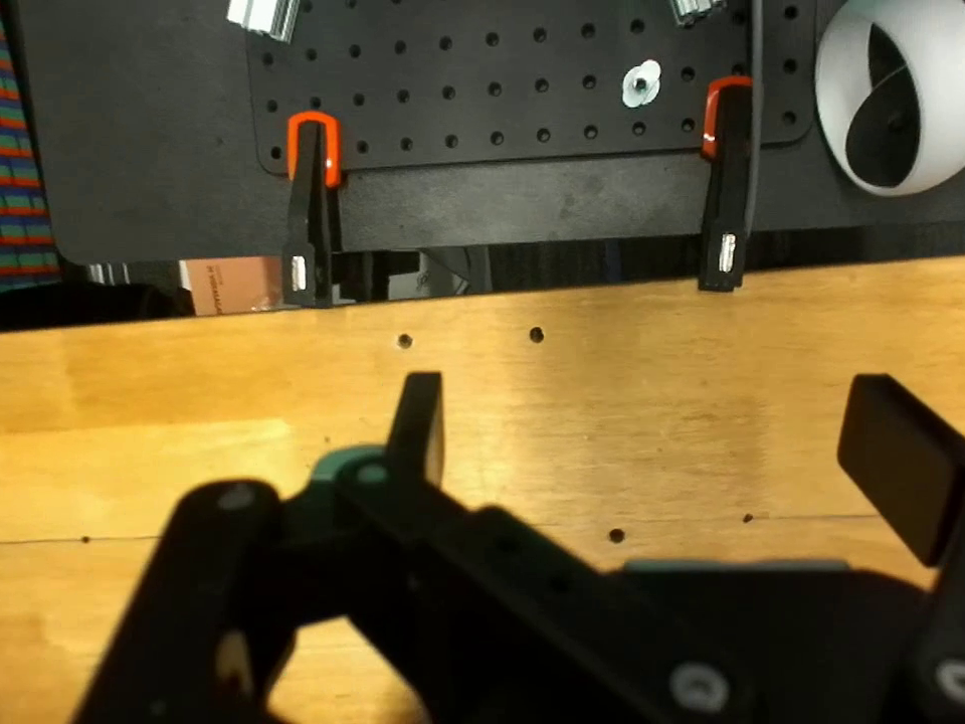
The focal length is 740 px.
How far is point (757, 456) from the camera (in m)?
0.445
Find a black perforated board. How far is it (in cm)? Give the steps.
Position in the image: (393, 63)
Opposite edges: (250, 89), (746, 62)
Apparent size = √((746 − 250)² + (89 − 62)²) = 497 px
Physical size ≈ 30.6 cm
Distance from the camera = focal length × physical size ÷ apparent size = 740 × 30.6 ÷ 497 = 45.6 cm
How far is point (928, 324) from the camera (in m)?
0.427
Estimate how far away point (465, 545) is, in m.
0.090
